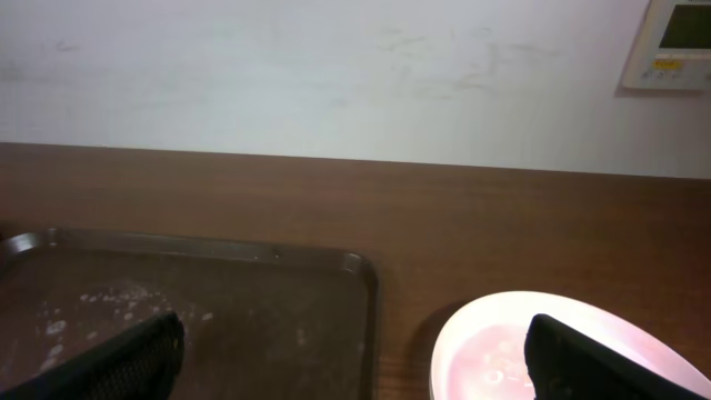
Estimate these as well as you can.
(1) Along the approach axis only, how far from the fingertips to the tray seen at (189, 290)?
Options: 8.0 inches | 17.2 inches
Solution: 8.0 inches
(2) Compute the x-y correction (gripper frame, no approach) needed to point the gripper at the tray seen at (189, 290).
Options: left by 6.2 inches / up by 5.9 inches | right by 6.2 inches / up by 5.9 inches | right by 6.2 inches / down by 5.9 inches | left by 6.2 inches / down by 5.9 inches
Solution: left by 6.2 inches / down by 5.9 inches
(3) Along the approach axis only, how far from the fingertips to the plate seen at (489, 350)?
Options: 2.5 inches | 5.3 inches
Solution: 5.3 inches
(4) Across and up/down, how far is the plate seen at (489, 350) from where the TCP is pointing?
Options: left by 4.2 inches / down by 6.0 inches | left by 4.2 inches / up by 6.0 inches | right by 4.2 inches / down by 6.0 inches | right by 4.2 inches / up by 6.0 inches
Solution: right by 4.2 inches / down by 6.0 inches
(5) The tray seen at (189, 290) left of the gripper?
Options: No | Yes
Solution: Yes
